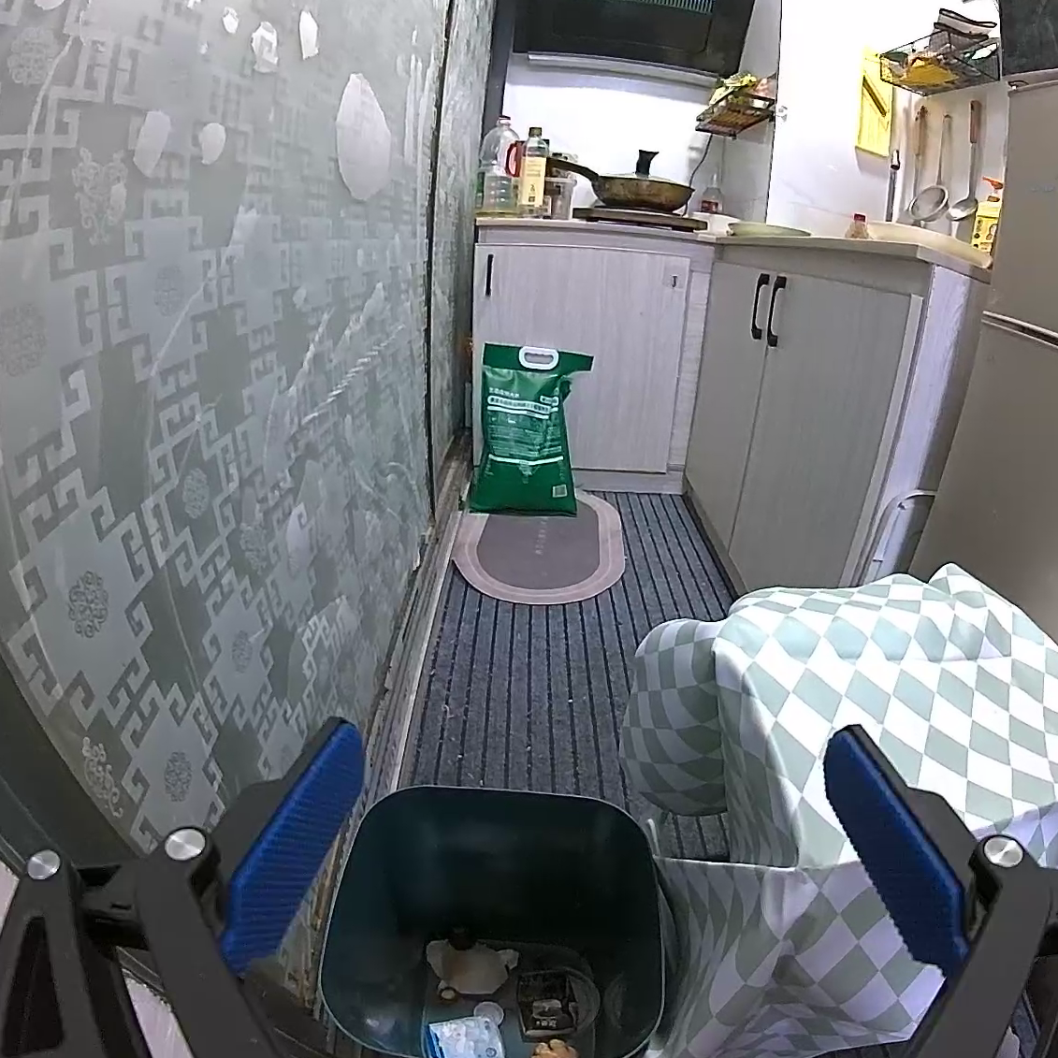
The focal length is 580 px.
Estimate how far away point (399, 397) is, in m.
0.743
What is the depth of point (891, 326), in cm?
57.1
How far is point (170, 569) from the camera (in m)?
0.240
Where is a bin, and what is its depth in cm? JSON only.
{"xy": [550, 878], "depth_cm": 45.3}
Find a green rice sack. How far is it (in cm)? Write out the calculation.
Pixel: (525, 473)
Opposite edges: (523, 513), (539, 347)
Span in the image = √((539 − 523)² + (513 − 347)²) = 167 px
True span ≈ 40.9 cm
Distance from the camera = focal length × true span ÷ span in the image = 580 × 40.9 ÷ 167 = 142.0 cm
